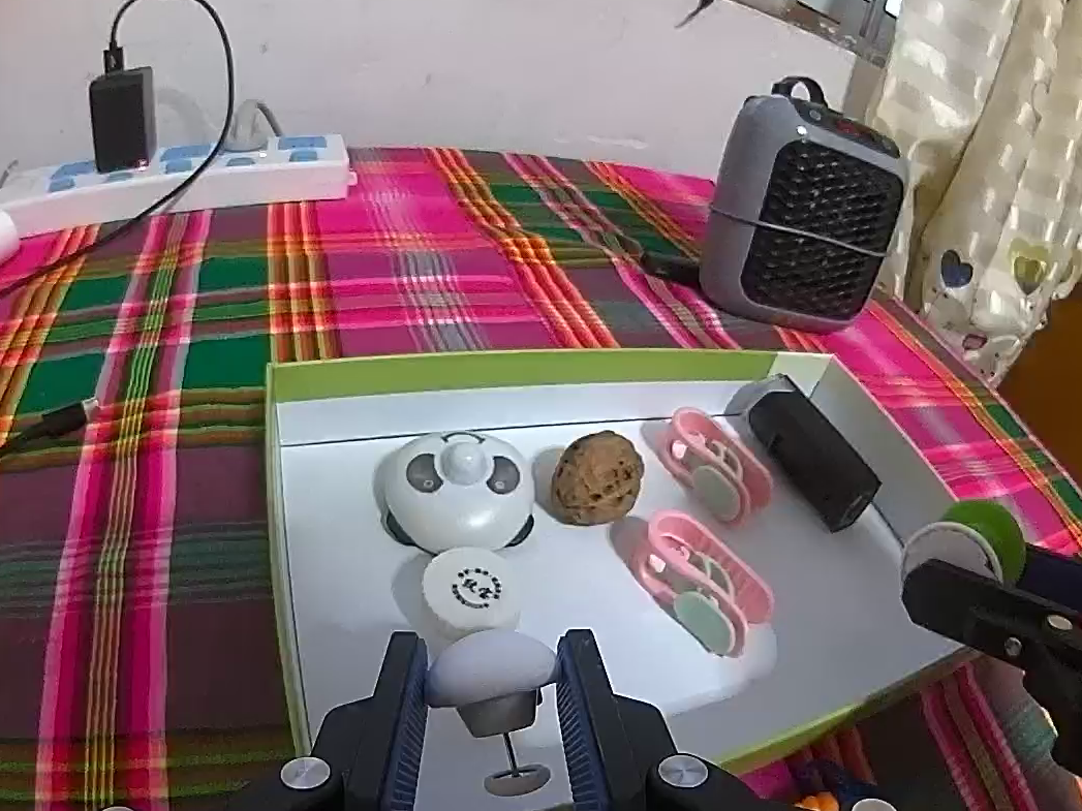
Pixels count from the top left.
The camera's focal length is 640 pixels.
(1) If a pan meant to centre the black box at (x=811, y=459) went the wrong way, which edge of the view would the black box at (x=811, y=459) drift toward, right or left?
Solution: right
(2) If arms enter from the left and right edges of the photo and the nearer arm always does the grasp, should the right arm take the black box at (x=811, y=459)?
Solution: yes
